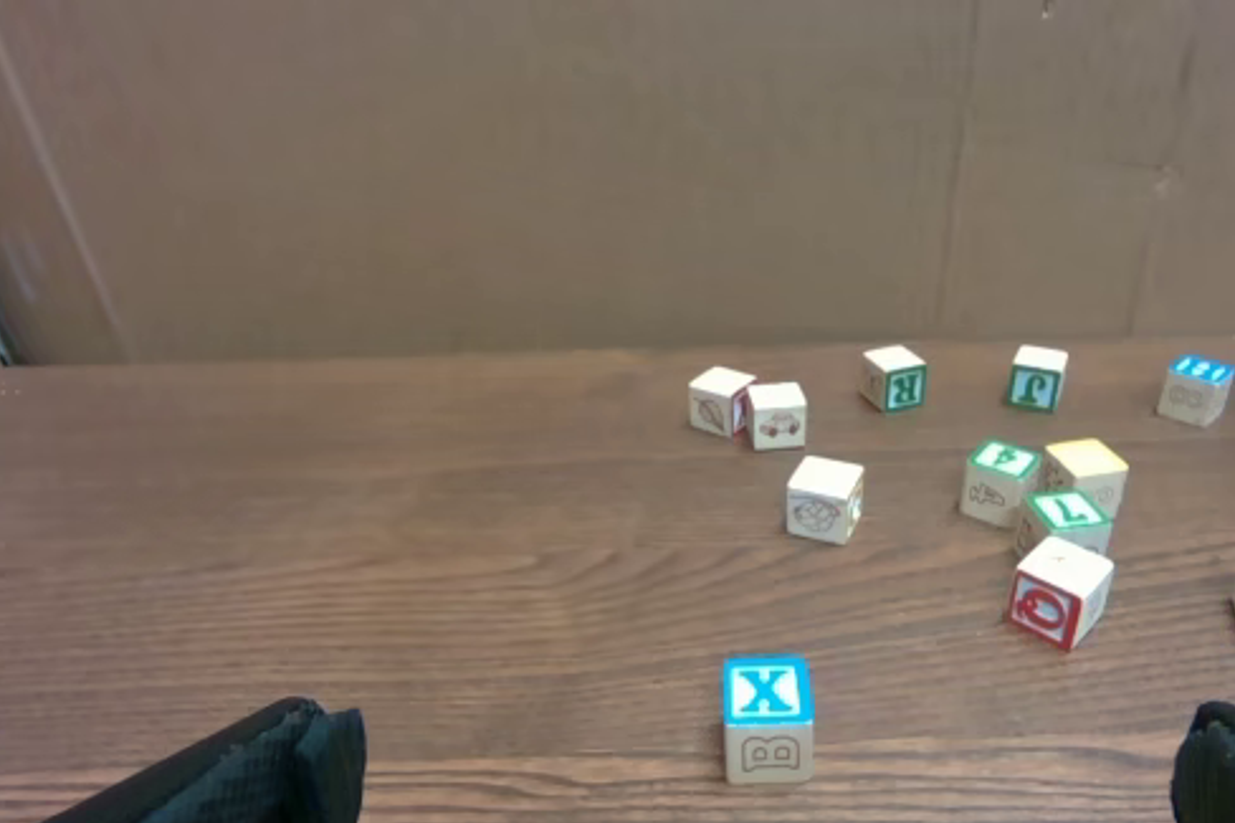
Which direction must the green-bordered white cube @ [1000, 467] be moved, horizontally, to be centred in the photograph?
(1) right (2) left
2
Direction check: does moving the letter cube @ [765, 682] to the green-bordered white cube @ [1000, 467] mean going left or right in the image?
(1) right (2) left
1
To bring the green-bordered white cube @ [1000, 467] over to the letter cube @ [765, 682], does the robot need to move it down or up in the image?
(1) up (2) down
2
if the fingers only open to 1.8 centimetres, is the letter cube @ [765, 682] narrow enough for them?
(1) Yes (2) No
2
